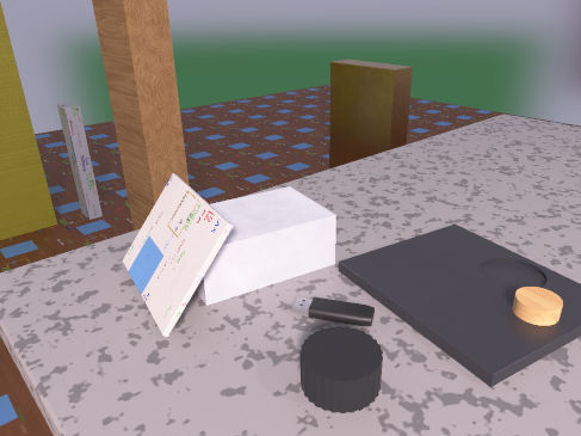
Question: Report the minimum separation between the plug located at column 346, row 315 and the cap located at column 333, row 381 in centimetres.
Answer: 2.8

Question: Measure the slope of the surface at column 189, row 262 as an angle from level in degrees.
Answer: 52

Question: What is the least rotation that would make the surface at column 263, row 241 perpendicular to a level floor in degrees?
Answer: 1

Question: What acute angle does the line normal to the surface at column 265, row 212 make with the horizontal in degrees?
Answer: 90

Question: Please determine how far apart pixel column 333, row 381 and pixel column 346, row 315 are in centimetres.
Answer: 7.5

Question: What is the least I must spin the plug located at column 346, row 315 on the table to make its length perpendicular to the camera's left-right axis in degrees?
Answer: 72

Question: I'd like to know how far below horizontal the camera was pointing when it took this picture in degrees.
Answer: 25

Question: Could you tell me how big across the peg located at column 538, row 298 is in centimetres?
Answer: 2.7

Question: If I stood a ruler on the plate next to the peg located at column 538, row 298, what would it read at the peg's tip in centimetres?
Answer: 1.1

